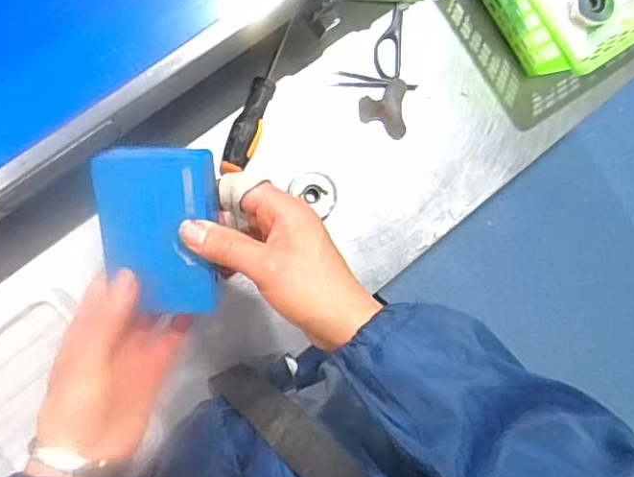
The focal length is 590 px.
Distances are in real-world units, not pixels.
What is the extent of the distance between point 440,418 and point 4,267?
450mm

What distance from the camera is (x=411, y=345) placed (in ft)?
1.081

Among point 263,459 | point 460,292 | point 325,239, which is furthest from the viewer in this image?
point 460,292

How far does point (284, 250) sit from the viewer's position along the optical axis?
0.342 meters

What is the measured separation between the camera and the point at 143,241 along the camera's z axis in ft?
1.202

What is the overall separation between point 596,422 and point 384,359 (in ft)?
0.438

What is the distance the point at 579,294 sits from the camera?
142.4cm

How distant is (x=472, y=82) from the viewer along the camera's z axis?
618 mm

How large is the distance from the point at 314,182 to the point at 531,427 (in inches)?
12.26

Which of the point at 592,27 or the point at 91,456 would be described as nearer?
the point at 91,456

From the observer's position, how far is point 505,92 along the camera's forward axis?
62.6 centimetres

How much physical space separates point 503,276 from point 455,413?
45.80 inches

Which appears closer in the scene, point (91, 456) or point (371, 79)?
point (91, 456)

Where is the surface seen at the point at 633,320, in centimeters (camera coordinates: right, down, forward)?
(70.7, 17.9, 134.1)

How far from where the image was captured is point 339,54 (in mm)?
599

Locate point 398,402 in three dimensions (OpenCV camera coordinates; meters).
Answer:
(0.045, 0.089, 0.330)

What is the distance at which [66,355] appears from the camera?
0.363 meters

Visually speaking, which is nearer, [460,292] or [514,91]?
[514,91]

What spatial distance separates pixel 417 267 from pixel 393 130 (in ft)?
2.538

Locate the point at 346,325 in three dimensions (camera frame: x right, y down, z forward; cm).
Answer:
(1.7, 4.9, 34.2)

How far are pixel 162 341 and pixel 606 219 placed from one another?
123.6 centimetres

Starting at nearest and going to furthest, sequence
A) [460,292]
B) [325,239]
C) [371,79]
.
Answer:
[325,239]
[371,79]
[460,292]

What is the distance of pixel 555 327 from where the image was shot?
1.441 metres
